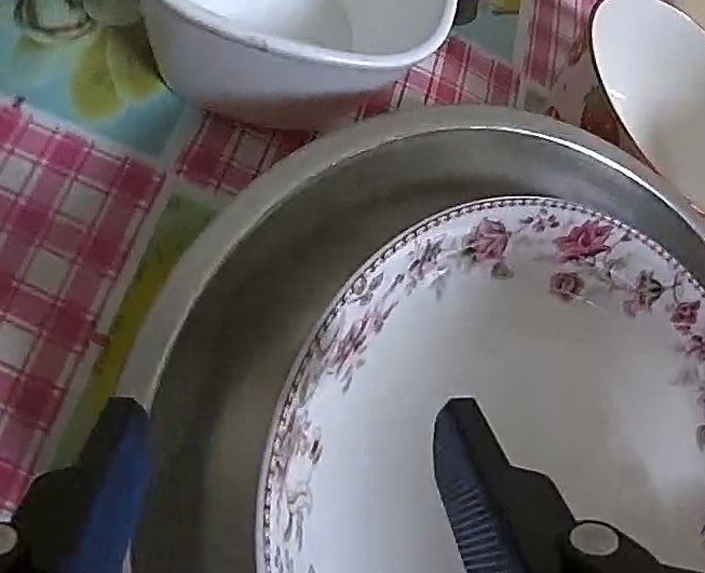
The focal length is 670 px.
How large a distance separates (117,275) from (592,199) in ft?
0.495

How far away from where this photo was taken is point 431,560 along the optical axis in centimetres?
17.0

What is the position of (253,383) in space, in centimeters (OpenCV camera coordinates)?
(-2.2, 2.2, 14.6)

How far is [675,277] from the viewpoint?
0.204 m

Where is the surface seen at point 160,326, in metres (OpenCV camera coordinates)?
(-0.042, 0.009, 0.140)

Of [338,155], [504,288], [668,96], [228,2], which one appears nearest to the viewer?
[338,155]

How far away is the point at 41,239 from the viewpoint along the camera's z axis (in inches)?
7.63

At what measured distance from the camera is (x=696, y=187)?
0.278m

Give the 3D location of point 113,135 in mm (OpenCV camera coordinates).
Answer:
(-82, -52, 214)

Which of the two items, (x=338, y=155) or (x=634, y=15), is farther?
(x=634, y=15)

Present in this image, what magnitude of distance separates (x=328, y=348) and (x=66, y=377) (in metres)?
0.084

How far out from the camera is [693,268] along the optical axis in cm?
20.7

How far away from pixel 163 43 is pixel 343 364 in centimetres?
11.7

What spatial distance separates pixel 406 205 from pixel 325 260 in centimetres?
2.9

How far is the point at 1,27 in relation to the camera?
21.1 cm

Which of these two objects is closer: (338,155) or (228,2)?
(338,155)

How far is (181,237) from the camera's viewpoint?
0.210 metres

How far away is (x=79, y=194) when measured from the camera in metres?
0.203

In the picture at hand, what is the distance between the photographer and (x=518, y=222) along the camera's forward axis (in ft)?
0.620

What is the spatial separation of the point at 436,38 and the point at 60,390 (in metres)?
0.157

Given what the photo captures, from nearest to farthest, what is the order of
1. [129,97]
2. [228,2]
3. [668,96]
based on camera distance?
[129,97] → [228,2] → [668,96]

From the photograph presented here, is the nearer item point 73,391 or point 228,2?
point 73,391
